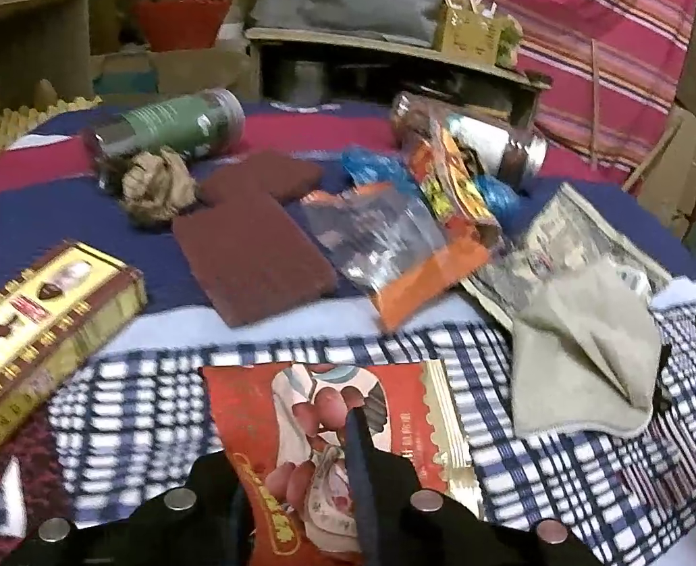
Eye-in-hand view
**Question:** Is the red snack packet near (302, 404) less than 5 cm from the camera?
**Answer:** nope

**Question:** how much behind the grey cloth near (586, 350) is the crumpled paper ball near (157, 188)
Round it. Reply in plain English.
**Answer:** Roughly 6 cm farther from the camera.

**Question:** Hey, which is nearer the camera, point (446, 485) or point (229, 121)? Reply in plain English.
**Answer:** Going with point (446, 485).

**Question:** From the camera's point of view, is point (409, 21) more than 200 cm away?
**Answer:** nope

**Question:** how much behind point (89, 456) is point (126, 128)
Round it. Reply in plain English.
**Answer:** 13 cm, approximately.

